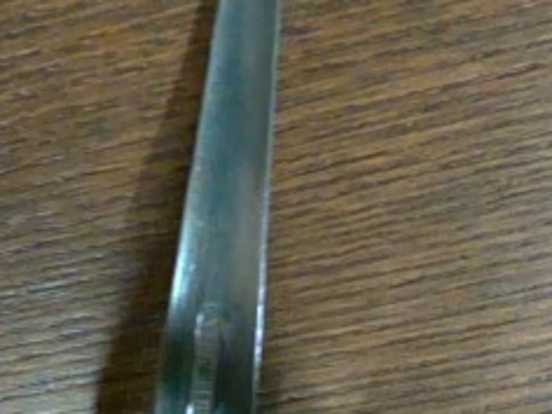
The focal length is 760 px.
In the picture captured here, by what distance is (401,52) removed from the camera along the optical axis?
8.3 centimetres

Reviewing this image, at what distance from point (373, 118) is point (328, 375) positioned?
0.104 feet

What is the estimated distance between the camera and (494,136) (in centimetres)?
8.5

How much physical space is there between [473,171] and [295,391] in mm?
34

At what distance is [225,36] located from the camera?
8.2 centimetres

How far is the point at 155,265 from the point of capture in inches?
3.59

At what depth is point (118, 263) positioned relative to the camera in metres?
0.091

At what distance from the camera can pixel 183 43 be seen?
84mm

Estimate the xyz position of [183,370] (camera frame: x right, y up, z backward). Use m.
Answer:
(-0.011, -0.020, -0.090)

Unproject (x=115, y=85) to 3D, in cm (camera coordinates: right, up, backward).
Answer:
(-1.8, 1.4, -8.6)

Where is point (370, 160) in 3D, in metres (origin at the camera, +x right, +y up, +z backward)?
(0.010, 0.005, -0.086)

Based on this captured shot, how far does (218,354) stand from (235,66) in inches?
1.31

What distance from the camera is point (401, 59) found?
83 millimetres

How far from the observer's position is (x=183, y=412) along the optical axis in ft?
0.297

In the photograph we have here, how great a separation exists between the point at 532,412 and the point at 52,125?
2.62 inches

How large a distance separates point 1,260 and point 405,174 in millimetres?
50

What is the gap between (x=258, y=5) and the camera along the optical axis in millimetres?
81
